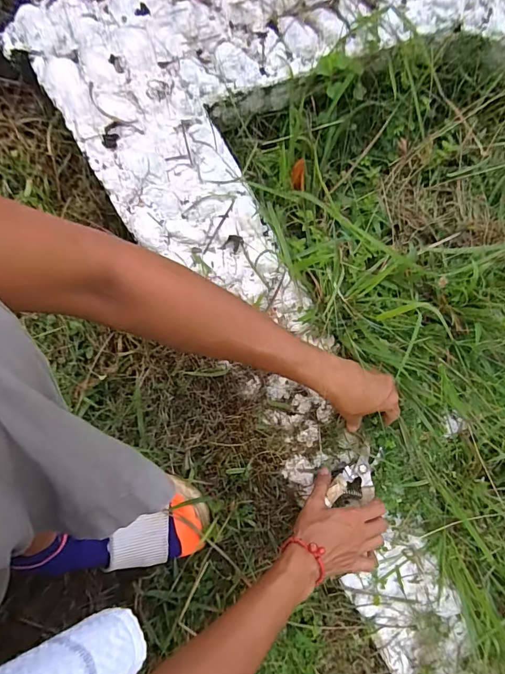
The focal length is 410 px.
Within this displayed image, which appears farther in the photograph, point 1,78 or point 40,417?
point 1,78

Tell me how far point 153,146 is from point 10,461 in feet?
1.371

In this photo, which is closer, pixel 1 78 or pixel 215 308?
pixel 215 308

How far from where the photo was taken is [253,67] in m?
0.536

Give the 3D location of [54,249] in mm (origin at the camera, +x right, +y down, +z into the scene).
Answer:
(-115, -47, 275)

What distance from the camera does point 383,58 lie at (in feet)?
1.882

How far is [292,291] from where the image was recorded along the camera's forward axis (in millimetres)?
519

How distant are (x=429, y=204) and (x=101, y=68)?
44.3 cm

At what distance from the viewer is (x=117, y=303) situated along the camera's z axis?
0.320 metres

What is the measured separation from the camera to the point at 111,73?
0.520 m

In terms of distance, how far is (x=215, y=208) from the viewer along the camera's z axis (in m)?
0.521

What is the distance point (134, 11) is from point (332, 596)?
0.748 meters

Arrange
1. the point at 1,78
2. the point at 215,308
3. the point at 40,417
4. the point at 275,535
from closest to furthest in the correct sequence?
the point at 40,417 → the point at 215,308 → the point at 275,535 → the point at 1,78

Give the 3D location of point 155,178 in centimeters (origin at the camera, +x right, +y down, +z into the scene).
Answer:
(-10.2, -17.0, 51.5)

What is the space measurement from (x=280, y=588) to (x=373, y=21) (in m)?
0.630

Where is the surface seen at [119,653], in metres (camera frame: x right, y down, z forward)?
(-0.076, 0.186, 0.224)

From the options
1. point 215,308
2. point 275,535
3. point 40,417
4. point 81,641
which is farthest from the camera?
point 275,535

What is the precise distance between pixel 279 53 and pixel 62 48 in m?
0.238

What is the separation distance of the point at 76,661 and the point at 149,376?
1.089 feet

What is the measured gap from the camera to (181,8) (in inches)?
21.18

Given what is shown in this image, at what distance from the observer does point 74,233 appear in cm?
29.1

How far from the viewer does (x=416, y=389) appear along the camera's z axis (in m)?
0.474

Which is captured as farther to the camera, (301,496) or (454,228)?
(454,228)
